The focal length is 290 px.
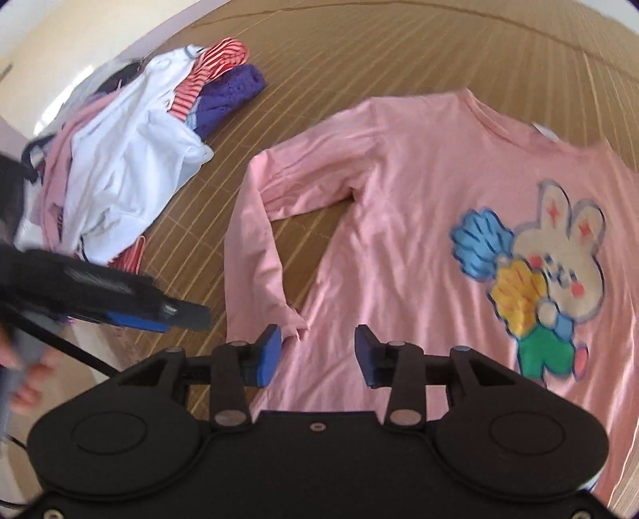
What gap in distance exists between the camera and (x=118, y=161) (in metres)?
0.331

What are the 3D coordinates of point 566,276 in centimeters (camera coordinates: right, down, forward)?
(20.3, 0.7, 17.2)

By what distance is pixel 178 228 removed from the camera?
330 millimetres

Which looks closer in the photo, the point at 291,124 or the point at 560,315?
the point at 560,315

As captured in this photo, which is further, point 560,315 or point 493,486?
point 560,315

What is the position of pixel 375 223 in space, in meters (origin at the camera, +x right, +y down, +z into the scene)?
(0.052, -0.036, 0.241)

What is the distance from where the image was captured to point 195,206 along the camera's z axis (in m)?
0.336

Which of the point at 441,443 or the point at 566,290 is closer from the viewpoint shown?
the point at 441,443

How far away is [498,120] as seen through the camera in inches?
9.78

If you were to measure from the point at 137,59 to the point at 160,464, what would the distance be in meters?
1.388

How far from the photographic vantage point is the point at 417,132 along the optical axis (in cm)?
26.8

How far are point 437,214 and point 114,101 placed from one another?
49.6 cm

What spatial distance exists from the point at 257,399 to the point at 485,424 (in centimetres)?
19.9

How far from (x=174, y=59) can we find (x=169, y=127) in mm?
166

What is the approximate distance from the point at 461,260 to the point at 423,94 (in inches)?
8.85

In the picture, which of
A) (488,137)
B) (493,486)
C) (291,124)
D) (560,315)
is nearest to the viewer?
(493,486)

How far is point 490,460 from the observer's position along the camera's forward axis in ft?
0.128

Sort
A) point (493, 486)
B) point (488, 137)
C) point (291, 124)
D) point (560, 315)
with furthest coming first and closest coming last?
point (291, 124) → point (488, 137) → point (560, 315) → point (493, 486)

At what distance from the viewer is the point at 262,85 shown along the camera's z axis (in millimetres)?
403

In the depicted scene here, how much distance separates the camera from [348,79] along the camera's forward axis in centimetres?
35.3

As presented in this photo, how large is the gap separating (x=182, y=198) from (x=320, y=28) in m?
0.482

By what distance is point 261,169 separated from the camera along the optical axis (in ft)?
0.955

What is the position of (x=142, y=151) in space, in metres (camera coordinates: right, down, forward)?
(-0.231, -0.157, 0.333)
